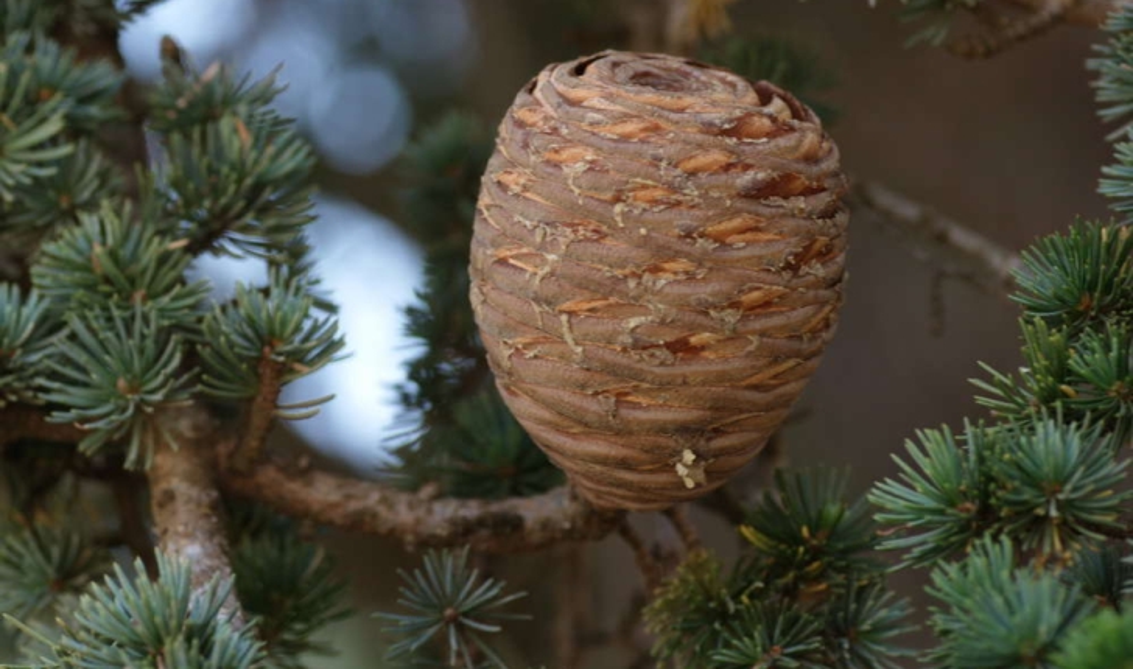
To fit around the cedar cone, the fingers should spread 63 mm.
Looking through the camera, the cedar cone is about 300 mm away.
